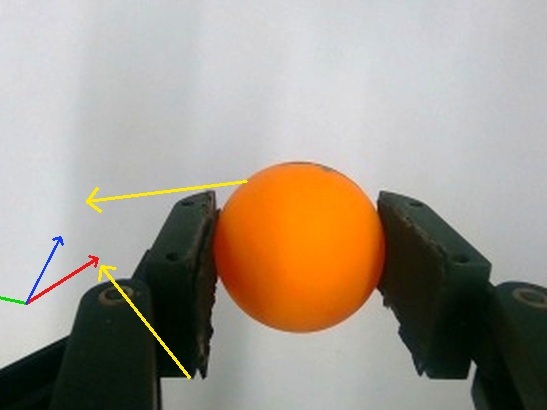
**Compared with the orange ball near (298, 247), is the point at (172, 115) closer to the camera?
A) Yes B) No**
B) No

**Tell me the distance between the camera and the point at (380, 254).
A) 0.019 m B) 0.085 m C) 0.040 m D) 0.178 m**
B) 0.085 m

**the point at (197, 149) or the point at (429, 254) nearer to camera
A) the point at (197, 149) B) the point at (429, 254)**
B) the point at (429, 254)

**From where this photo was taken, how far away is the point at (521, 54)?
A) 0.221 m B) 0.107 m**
A) 0.221 m

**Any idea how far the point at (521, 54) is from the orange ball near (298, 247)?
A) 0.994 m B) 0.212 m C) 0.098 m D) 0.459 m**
B) 0.212 m

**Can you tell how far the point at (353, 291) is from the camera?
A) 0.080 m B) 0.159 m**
A) 0.080 m

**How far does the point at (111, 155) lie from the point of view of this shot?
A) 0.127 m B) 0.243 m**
B) 0.243 m

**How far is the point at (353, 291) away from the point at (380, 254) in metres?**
0.010 m

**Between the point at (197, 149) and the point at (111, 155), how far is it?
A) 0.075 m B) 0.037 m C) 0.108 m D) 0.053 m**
D) 0.053 m

